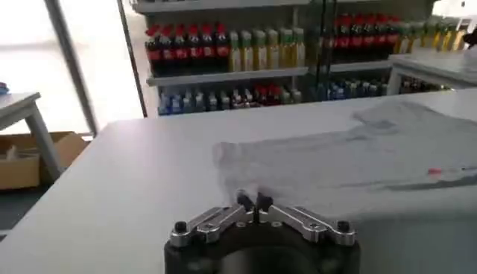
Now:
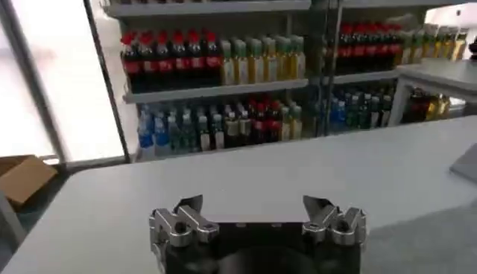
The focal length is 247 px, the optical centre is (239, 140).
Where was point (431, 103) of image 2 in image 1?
hidden
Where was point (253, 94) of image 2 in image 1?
[258, 80]
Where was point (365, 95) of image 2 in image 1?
[364, 83]
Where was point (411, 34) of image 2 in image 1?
[409, 26]
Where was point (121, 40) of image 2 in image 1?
[146, 32]
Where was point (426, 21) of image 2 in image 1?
[433, 13]
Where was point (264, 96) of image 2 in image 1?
[270, 83]
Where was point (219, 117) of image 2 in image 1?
[227, 100]
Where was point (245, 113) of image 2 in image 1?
[250, 97]
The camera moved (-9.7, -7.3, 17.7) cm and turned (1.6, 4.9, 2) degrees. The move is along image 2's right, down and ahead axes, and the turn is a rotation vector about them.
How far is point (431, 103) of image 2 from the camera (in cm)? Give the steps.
In image 1: hidden, so can't triangulate
Depth ≈ 146.5 cm
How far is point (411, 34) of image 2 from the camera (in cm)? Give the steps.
In image 1: (409, 26)
Lens distortion: small
Without the rotation = (409, 26) rotated by (-1.6, -4.9, -2) degrees = (374, 35)
Parallax in x = 374 − 411 = -37 px
Pixels from centre = 374 − 239 = 135 px
Depth = (focal length × move right − pixels from centre × move ahead) / parallax = (247 × (-9.7) − 135 × 17.7) / (-37) = (-2395.9 − 2389.5) / (-37) = -4785.4 / (-37) = 129.3 cm
